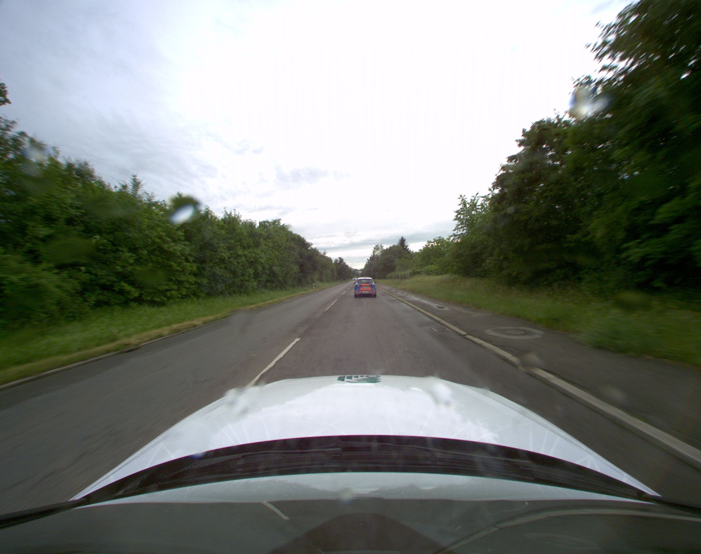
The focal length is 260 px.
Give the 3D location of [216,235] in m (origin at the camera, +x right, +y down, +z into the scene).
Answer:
(-10.43, -2.94, 19.66)

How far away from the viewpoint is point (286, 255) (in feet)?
106

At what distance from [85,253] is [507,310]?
671 inches

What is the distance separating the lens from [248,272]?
897 inches

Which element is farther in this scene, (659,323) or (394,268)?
(394,268)

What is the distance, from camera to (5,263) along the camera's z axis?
25.8ft

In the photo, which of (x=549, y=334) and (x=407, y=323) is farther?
(x=407, y=323)

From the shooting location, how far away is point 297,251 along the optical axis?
37653mm

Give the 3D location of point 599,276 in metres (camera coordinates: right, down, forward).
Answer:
(8.55, 0.02, 9.20)

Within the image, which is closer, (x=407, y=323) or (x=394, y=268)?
(x=407, y=323)

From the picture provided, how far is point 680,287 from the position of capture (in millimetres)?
7031

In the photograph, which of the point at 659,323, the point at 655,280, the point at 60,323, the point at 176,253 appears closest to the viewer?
the point at 659,323

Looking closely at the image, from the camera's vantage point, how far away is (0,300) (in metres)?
7.54

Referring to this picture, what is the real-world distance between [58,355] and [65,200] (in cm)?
665

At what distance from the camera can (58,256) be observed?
389 inches

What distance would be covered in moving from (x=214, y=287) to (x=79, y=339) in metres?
12.6

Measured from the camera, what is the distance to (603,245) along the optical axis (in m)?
8.29

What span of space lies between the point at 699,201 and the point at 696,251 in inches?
38.2

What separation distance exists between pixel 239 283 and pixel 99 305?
9.95 metres

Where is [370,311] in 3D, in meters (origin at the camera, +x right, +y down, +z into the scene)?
(0.70, 1.60, 11.87)

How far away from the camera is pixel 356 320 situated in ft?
31.4

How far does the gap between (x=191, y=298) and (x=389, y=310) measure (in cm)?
1306

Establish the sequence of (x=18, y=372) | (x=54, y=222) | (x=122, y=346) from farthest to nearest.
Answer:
(x=54, y=222) → (x=122, y=346) → (x=18, y=372)
